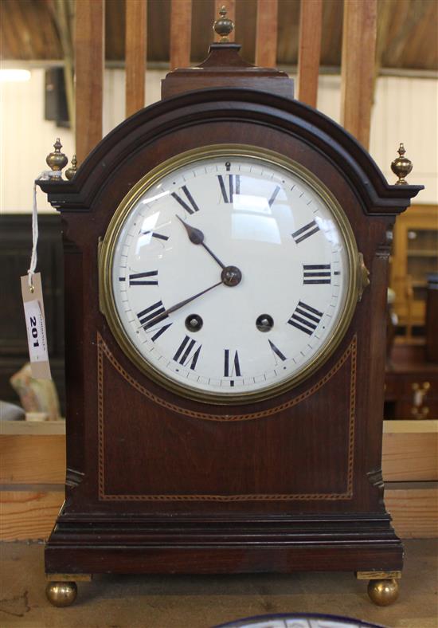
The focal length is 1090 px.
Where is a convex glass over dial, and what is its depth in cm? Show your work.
Position in the image: (229, 275)
Endpoints: (107, 313), (351, 234)
Apparent size = √((351 - 107)² + (313 - 234)²) = 256 px
Actual size ≈ 18.6 cm
Depth = focal length × actual size / apparent size = 1090 × 18.6 / 256 = 79.2 cm
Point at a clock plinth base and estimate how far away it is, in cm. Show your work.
Position in the image: (224, 546)
Endpoints: (45, 548), (401, 546)
Apparent size = √((401 - 45)² + (548 - 546)²) = 356 px
Actual size ≈ 26.1 cm
Depth = focal length × actual size / apparent size = 1090 × 26.1 / 356 = 79.9 cm
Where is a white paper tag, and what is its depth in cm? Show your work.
Position in the image: (36, 327)
Endpoints: (33, 275), (41, 378)
Apparent size = √((41 - 33)² + (378 - 275)²) = 103 px
Actual size ≈ 8.0 cm
Depth = focal length × actual size / apparent size = 1090 × 8.0 / 103 = 84.7 cm
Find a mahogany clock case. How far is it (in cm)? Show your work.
Position in the image: (217, 450)
Endpoints: (221, 570), (225, 92)
Apparent size = √((225 - 221)² + (570 - 92)²) = 478 px
Actual size ≈ 35.2 cm
Depth = focal length × actual size / apparent size = 1090 × 35.2 / 478 = 80.3 cm
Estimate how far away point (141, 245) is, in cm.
79.2
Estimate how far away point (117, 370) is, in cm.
80.4
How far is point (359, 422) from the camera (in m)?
0.813
